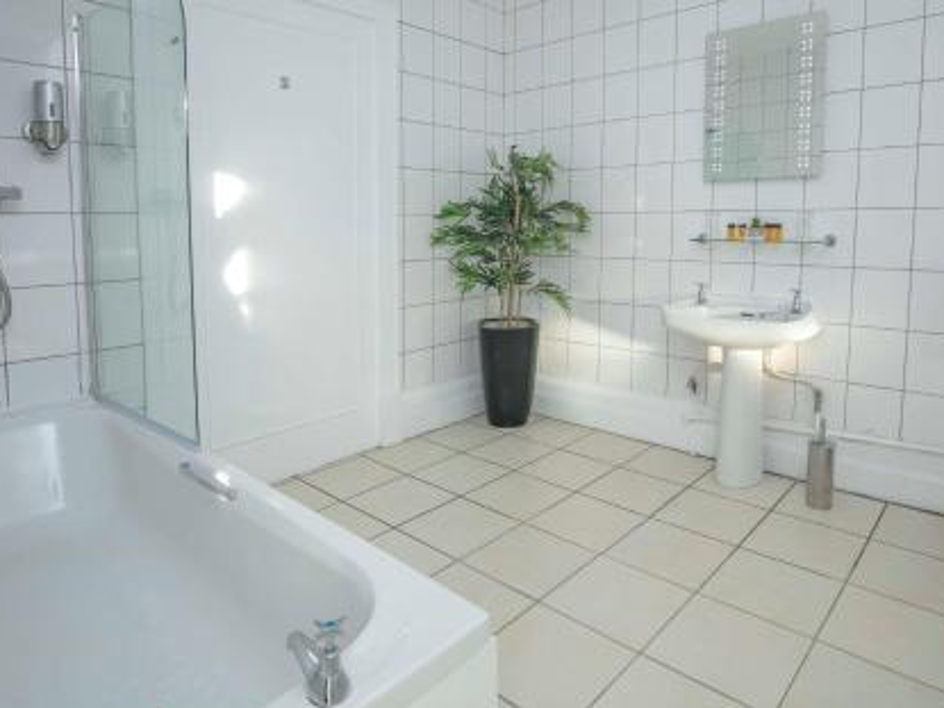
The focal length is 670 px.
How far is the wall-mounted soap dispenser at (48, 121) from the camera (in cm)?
194.2
